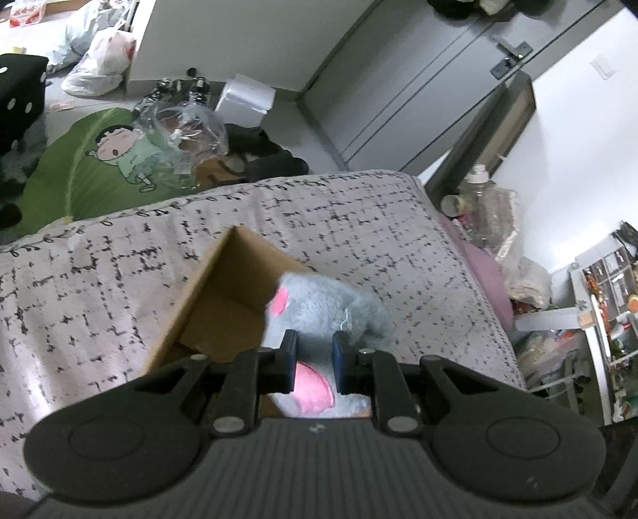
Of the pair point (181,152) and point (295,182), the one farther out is point (181,152).
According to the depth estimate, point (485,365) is 48.4 cm from the camera.
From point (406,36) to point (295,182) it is 110.7 cm.
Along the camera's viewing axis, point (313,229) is 39.8 cm out.
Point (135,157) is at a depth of 77.3 cm.
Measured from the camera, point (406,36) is 95.6 cm away.
